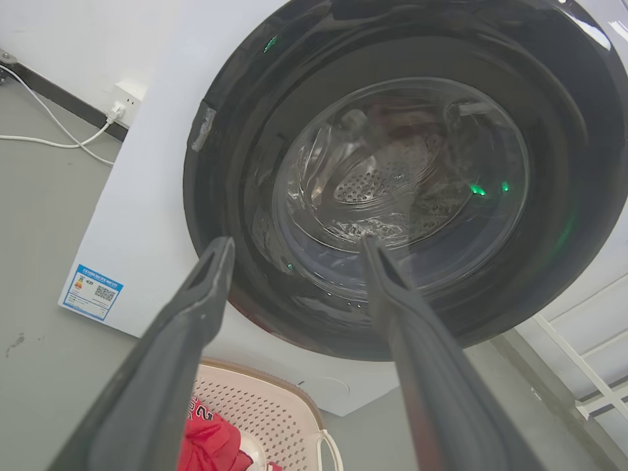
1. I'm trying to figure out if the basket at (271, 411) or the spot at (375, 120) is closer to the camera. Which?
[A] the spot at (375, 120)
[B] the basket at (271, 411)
[A]
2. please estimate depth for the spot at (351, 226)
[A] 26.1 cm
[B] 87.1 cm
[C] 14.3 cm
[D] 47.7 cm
[D]
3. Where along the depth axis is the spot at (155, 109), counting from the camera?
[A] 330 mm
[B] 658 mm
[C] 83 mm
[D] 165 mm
[A]
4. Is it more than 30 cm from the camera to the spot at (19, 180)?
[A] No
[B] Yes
[B]
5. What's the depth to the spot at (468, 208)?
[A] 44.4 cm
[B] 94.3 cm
[A]
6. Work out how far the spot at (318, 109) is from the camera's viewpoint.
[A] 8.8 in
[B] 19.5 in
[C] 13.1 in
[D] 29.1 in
[C]
